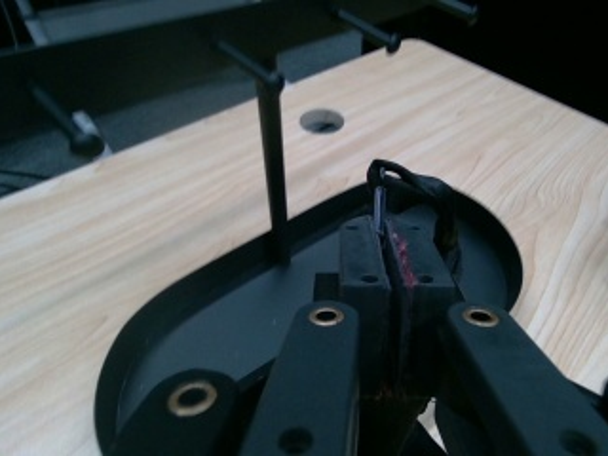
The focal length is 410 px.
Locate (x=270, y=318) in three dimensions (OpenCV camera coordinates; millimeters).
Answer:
(-22, 63, 289)

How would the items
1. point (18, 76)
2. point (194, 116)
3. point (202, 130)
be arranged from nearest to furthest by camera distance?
point (18, 76), point (202, 130), point (194, 116)

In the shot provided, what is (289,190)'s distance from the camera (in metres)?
0.38

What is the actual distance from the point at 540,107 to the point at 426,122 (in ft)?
0.49

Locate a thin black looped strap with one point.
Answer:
[417, 187]

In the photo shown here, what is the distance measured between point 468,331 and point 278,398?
0.03 m

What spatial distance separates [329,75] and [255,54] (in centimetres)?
36.7

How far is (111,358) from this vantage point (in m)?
0.25

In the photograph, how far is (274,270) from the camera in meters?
0.32

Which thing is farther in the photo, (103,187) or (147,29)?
(103,187)

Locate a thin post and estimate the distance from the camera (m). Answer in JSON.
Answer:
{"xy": [270, 162], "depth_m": 0.240}

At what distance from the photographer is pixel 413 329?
0.08m

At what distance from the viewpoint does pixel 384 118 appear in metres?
0.46

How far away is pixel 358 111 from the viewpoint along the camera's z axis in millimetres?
469

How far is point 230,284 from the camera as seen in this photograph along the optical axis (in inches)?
12.07

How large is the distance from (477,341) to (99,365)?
0.27 metres

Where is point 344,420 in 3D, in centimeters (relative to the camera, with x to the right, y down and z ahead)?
(0.5, 2.4, 5.0)

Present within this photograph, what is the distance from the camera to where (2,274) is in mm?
326

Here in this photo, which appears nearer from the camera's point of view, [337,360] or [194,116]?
[337,360]
